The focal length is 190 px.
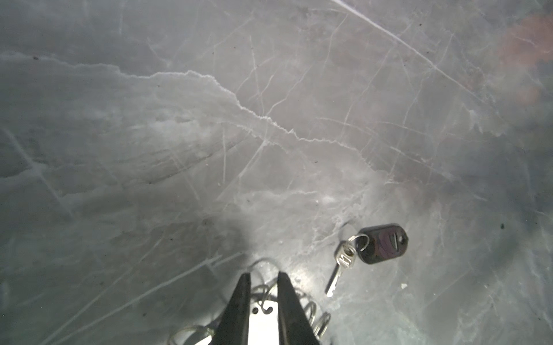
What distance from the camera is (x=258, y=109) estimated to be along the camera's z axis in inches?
5.07

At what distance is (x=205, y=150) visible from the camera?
0.117 metres

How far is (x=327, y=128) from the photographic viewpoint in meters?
0.143

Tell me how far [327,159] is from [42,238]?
16.4cm

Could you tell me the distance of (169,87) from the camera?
0.114m

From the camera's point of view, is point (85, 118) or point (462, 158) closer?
point (85, 118)

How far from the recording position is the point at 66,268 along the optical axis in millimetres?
93

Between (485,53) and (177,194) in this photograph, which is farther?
(485,53)

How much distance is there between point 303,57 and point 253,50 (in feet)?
0.124

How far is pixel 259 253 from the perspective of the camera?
0.121 metres

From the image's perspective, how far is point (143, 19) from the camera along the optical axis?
4.45 inches

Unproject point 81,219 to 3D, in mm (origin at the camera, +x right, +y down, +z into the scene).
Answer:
(-92, 21, 97)

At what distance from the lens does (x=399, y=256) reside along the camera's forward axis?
0.149 metres

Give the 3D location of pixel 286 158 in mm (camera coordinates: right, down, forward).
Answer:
(15, -10, 131)

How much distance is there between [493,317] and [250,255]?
9.39 inches

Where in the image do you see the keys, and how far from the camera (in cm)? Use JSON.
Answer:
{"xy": [377, 245], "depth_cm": 14.4}

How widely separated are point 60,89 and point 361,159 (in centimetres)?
18.9

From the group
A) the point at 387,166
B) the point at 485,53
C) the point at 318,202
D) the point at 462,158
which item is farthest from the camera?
the point at 485,53
